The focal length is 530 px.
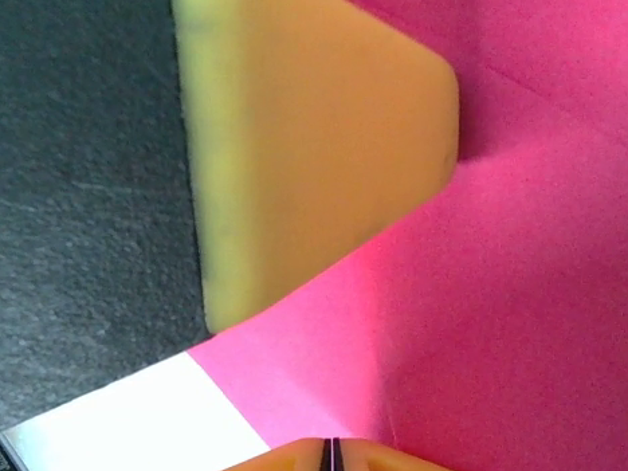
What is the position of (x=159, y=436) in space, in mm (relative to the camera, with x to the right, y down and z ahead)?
(-49, 63, 164)

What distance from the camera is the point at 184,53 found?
42 millimetres

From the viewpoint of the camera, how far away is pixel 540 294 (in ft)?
0.22

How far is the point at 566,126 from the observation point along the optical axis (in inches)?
2.45

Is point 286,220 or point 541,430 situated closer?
point 286,220

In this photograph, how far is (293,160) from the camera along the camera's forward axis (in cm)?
4.8

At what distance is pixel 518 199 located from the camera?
68 mm

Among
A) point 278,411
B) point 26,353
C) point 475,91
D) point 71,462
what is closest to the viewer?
point 26,353

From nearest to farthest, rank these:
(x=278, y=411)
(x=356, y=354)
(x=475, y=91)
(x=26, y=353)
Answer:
1. (x=26, y=353)
2. (x=475, y=91)
3. (x=356, y=354)
4. (x=278, y=411)

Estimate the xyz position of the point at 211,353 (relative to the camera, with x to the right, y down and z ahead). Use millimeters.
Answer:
(-25, 29, 130)

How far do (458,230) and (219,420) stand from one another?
0.09 m

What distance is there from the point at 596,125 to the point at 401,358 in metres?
0.05

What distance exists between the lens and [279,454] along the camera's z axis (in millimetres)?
81

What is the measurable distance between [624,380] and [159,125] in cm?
6.0

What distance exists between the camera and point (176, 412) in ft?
0.50

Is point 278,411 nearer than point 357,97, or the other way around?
point 357,97

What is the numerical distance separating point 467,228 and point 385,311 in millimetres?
22

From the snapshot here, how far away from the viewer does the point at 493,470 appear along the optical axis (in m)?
0.08

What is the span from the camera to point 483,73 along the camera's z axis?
0.222ft

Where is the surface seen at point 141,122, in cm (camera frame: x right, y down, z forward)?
(-1.4, -0.9, 4.3)

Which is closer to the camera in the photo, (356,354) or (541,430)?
(541,430)

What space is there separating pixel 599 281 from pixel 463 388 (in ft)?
0.09

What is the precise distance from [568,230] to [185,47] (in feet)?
0.16
